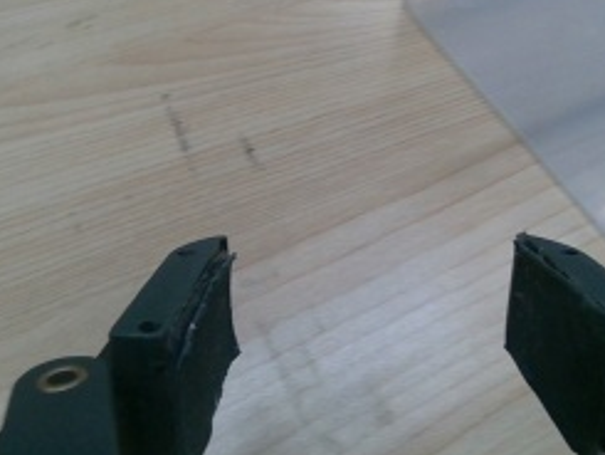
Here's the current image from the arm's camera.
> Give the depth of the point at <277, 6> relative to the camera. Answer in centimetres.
22.9 centimeters.
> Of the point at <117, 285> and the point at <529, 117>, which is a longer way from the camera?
The point at <529, 117>.
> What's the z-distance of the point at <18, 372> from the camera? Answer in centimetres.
14.9 centimeters.
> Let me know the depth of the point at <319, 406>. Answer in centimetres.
14.5 centimeters.
